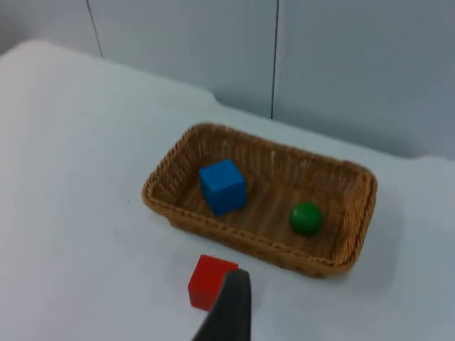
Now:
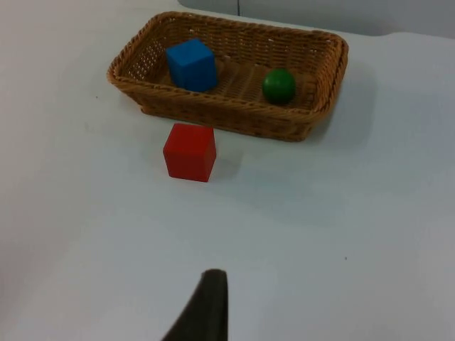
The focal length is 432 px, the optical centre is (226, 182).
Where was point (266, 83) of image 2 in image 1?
[294, 215]
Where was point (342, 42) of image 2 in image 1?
[371, 178]
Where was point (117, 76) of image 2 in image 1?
[151, 197]
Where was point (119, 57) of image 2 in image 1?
[155, 174]
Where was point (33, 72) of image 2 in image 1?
[70, 166]
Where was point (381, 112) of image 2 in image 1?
[406, 252]
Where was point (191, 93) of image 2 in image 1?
[220, 225]
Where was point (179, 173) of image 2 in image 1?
[200, 305]
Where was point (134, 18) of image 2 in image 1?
[170, 113]
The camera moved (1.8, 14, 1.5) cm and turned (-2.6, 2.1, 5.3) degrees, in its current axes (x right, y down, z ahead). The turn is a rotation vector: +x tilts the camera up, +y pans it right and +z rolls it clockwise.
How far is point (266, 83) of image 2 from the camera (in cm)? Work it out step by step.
Match in image 1: (294, 215)
Lens distortion: small
Without the rotation = (294, 215) rotated by (2.6, -2.1, -5.3) degrees = (280, 190)
Disparity in y = 190 - 83 = 107 px
Pixels from centre = 190 - 182 = 8 px
Depth = (focal length × move down - pixels from centre × move ahead) / disparity = (432 × 14 - 8 × 1.5) / 107 = (6048 - 12) / 107 = 6036 / 107 = 56.4 cm
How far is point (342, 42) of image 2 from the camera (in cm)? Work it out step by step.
Match in image 1: (371, 178)
Lens distortion: small
Without the rotation = (371, 178) rotated by (2.6, -2.1, -5.3) degrees = (352, 146)
Disparity in y = 146 - 42 = 104 px
Pixels from centre = 146 - 182 = -36 px
Depth = (focal length × move down - pixels from centre × move ahead) / disparity = (432 × 14 - (-36) × 1.5) / 104 = (6048 - (-54)) / 104 = 6102 / 104 = 58.7 cm
